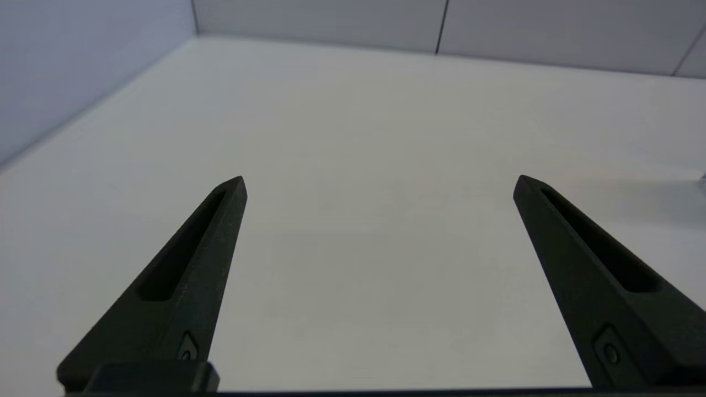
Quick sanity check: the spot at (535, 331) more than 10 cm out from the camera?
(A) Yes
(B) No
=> A
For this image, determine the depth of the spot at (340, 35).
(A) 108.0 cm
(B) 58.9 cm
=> B
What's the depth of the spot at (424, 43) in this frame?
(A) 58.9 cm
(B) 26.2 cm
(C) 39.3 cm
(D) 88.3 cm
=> A
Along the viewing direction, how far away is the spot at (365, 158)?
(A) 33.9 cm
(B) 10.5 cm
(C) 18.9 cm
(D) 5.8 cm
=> A
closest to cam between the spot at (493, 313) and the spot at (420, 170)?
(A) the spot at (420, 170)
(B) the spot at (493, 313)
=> B
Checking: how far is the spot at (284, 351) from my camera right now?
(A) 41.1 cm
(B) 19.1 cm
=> B
